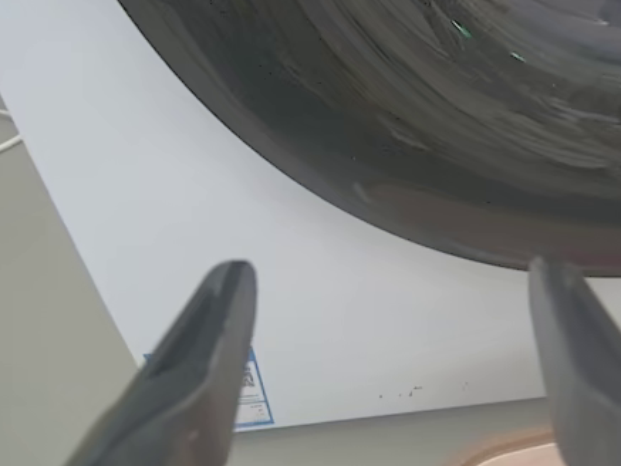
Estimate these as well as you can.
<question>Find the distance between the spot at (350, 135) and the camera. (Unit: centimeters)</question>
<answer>~29.8 cm</answer>
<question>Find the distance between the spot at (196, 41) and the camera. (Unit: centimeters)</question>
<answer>~26.0 cm</answer>
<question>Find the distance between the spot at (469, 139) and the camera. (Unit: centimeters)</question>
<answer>~30.9 cm</answer>
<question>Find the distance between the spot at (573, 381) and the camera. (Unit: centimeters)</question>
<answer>~7.6 cm</answer>
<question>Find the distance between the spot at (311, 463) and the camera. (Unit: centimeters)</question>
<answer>~55.5 cm</answer>
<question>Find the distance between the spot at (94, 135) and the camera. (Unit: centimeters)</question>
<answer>~33.2 cm</answer>
